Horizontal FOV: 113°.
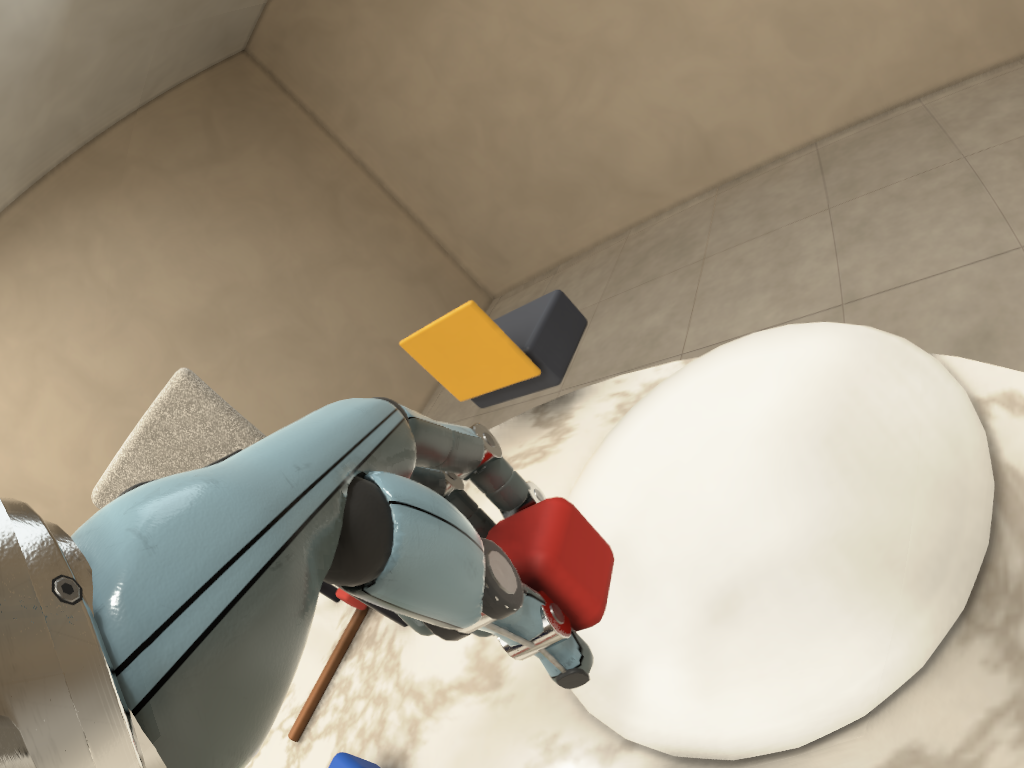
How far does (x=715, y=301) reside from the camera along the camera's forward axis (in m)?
1.823

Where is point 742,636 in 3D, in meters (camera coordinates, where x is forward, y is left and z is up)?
(0.194, -0.101, -0.111)

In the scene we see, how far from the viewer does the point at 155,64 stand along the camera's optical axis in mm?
2064

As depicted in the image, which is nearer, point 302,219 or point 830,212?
point 830,212

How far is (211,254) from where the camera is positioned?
2520 mm

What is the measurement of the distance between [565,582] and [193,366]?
2.764m

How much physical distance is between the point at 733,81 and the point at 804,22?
0.475 metres

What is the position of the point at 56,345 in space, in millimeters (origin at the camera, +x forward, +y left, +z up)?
(1861, 2238, 189)

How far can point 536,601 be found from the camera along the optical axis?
0.489 feet

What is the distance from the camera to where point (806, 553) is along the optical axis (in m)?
0.199

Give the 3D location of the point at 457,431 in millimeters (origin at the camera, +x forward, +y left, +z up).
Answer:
(189, 20, -17)

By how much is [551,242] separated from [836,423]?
3158 millimetres

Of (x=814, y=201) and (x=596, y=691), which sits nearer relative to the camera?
(x=596, y=691)

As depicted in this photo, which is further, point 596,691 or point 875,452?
point 596,691

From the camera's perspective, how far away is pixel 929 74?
1510mm

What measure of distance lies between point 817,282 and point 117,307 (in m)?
3.085

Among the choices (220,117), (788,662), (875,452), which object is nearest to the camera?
(788,662)

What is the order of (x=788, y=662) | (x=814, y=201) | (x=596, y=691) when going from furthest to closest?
1. (x=814, y=201)
2. (x=596, y=691)
3. (x=788, y=662)

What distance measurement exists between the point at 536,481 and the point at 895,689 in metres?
0.324

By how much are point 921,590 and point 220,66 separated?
13.157 feet

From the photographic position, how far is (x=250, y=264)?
2.673 metres

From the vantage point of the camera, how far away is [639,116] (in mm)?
2378

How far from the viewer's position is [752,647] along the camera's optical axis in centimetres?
18.7
